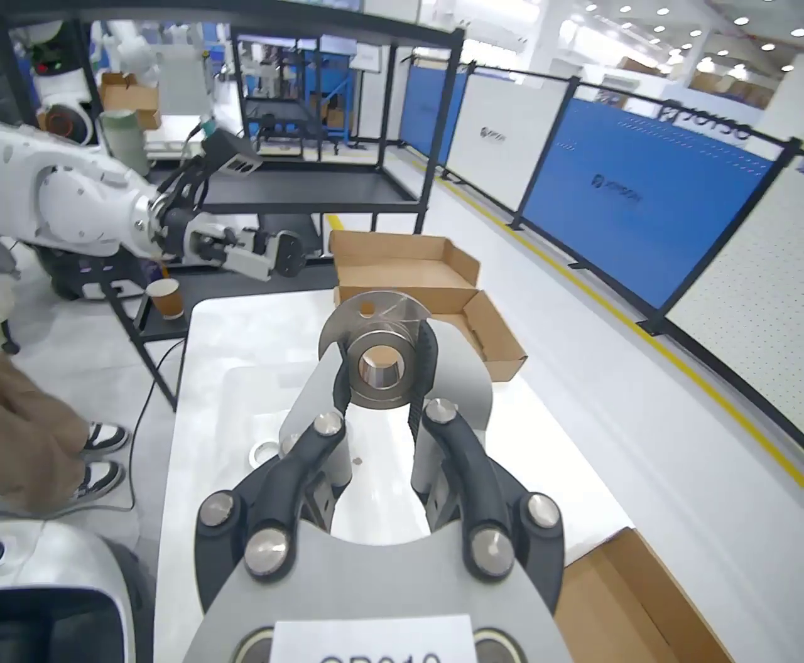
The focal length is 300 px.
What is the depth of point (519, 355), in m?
0.52
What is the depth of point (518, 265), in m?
2.21
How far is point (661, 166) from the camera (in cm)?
162.6
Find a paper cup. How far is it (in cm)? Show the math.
Position in the image: (167, 298)
Opposite edges: (160, 278), (171, 320)
Size in pixels = sqrt((171 - 160)**2 + (320 - 278)**2) = 43 px
True size ~ 12.4 cm
Distance from the camera = focal length * true size / size in pixels = 300 * 12.4 / 43 = 86.5 cm
